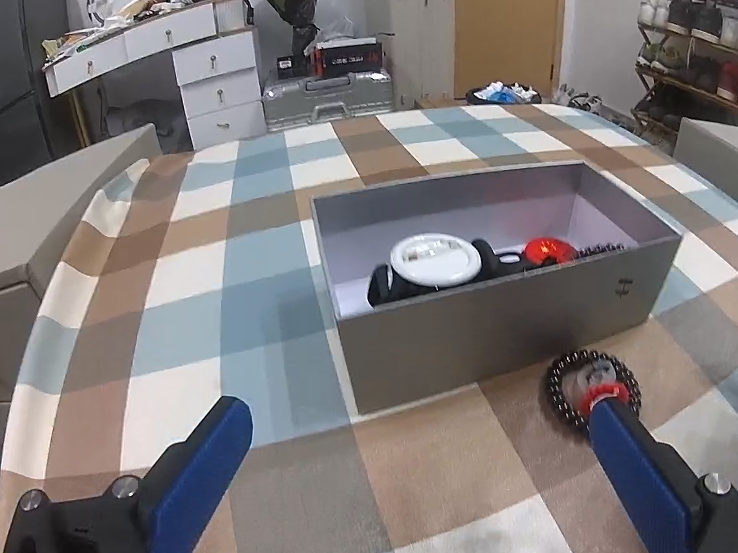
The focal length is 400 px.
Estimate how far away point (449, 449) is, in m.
0.166
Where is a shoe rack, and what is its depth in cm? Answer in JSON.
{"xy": [716, 50], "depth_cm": 100.6}
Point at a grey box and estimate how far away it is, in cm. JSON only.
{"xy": [418, 348], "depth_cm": 16.1}
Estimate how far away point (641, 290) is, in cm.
19.5
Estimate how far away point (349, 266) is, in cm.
23.9
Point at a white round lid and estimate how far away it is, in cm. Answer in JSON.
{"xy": [436, 260], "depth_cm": 18.7}
